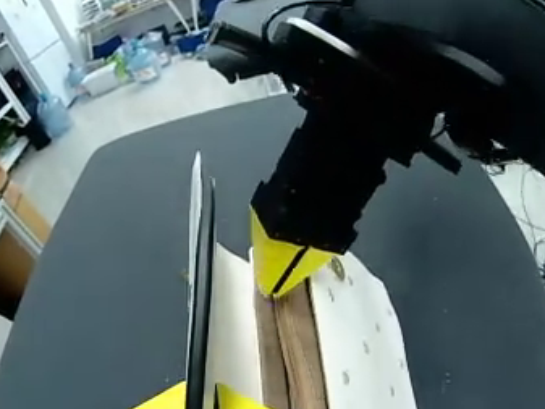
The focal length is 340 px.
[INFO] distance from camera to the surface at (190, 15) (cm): 415.5
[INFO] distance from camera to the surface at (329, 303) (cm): 18.3
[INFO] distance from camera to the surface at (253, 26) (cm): 114.9
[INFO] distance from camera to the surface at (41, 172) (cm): 268.6
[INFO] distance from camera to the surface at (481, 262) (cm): 32.4
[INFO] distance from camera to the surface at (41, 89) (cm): 317.5
